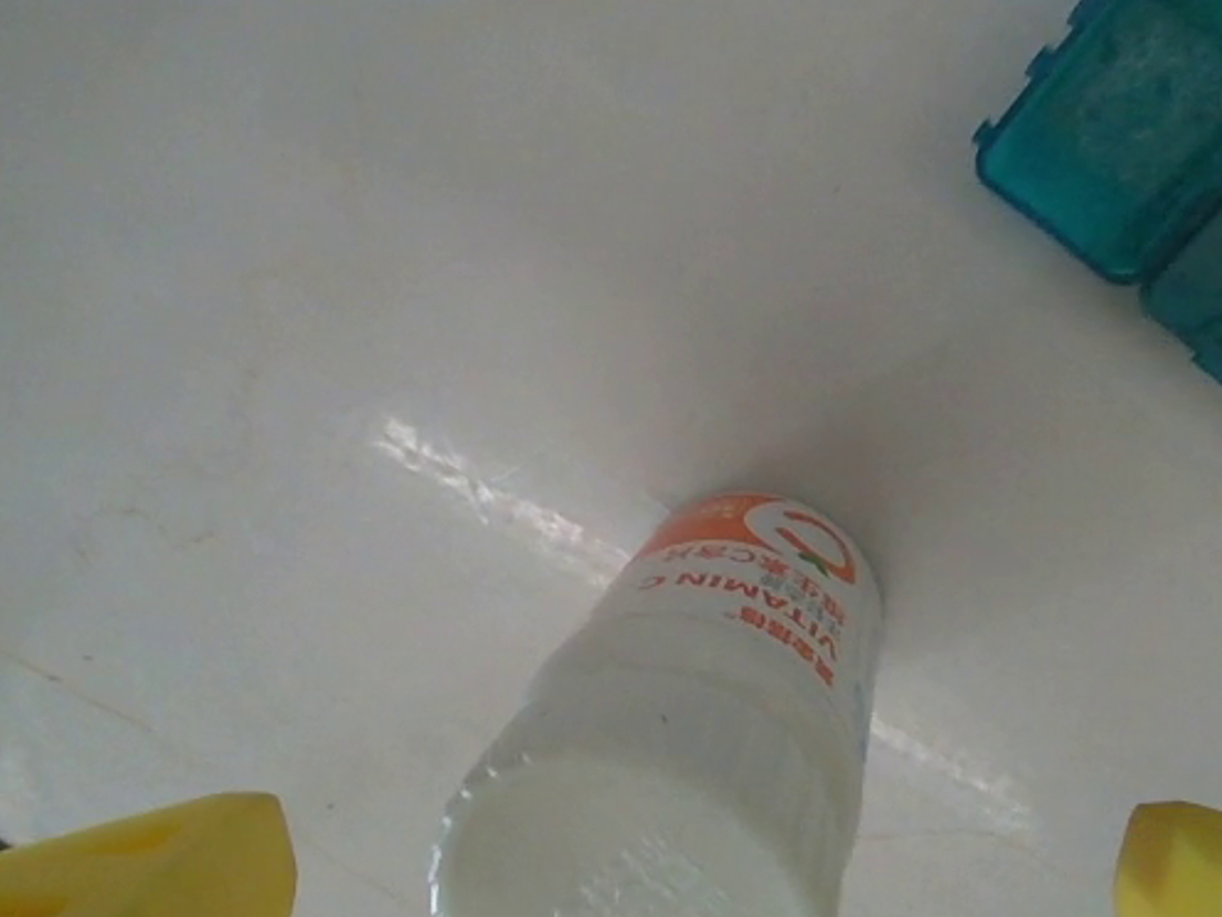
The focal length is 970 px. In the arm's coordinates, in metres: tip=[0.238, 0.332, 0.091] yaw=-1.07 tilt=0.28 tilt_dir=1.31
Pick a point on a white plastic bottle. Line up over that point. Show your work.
White plastic bottle: at (641, 849)
Spot straight below the gripper: (703, 844)
Offset right in the picture ≈ -0.005 m
Offset up in the picture ≈ 0.002 m
Picture right, in the arm's axes = (cos(yaw), sin(yaw)) = (cos(-1.07), sin(-1.07)) = (0.480, -0.877)
Picture up, in the arm's axes = (-sin(yaw), cos(yaw)) = (0.877, 0.480)
Move = offset right · picture right + offset up · picture up = -0.005 · (0.480, -0.877) + 0.002 · (0.877, 0.480) = (-0.001, 0.005) m
Target = tip + move = (0.238, 0.332) + (-0.001, 0.005) = (0.237, 0.337) m
Distance to move = √((-0.001)² + 0.005²) = 0.005 m
Lined up already (within 0.02 m)? 0.005 < 0.02, so yes
